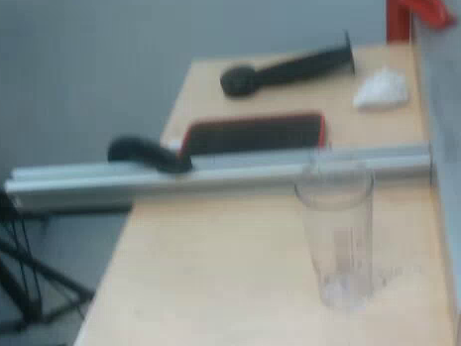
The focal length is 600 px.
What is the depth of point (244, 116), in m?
0.67
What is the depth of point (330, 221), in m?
0.38
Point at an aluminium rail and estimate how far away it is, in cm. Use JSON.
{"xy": [202, 176], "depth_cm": 56.3}
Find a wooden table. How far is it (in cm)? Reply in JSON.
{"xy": [212, 331], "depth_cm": 46.0}
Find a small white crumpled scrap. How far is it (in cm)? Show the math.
Location: (383, 88)
Edge pixels: (358, 88), (406, 88)
Size in the image = 406 - 358 = 48 px
True size ≈ 5.1 cm
Depth = focal length × true size / size in the image = 600 × 5.1 / 48 = 63.8 cm
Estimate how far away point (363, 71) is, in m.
0.70
